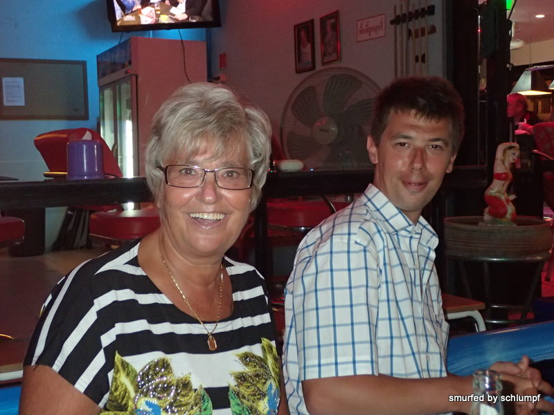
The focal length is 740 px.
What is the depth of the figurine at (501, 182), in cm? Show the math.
Opposite edges: (504, 142), (499, 223)
True size ≈ 29.5 cm
Size in the image = √((504 − 499)² + (223 − 142)²) = 81 px
Depth = focal length × true size / size in the image = 740 × 29.5 / 81 = 269.5 cm
